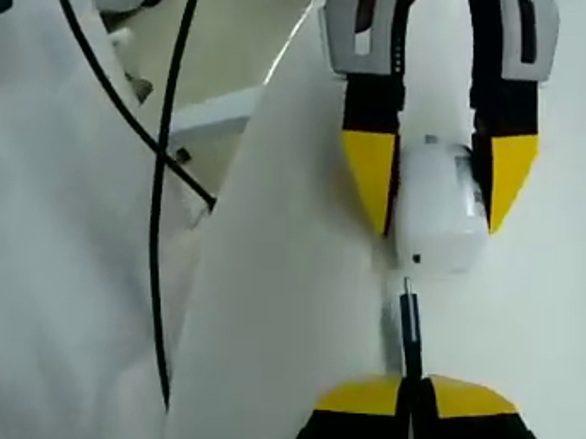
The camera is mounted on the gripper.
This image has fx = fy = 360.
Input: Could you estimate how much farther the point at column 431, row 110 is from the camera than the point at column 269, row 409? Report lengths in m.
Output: About 0.071 metres.
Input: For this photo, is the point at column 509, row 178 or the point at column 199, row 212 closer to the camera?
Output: The point at column 509, row 178.
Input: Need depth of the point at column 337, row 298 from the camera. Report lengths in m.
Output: About 0.157 metres.
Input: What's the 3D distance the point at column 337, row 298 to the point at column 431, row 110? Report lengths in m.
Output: About 0.135 metres.
